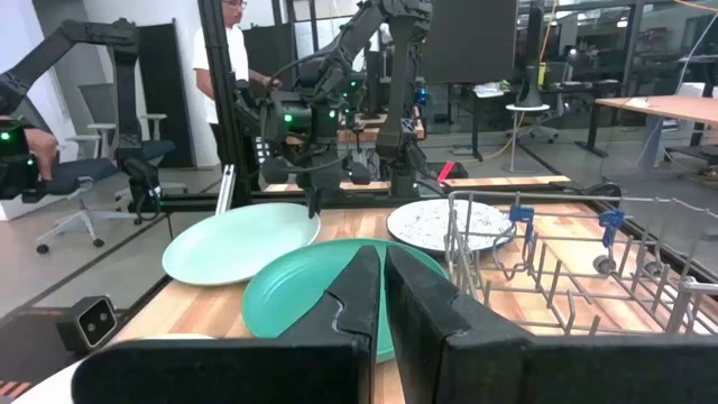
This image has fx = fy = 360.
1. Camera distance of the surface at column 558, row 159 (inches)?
155in from the camera.
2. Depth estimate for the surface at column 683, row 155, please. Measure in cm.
351cm.
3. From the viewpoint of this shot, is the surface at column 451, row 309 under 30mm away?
no
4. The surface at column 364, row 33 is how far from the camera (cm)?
The surface at column 364, row 33 sits about 62cm away.
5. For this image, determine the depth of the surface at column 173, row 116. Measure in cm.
Estimated at 386cm.
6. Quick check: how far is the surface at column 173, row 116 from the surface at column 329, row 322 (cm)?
About 437cm apart.
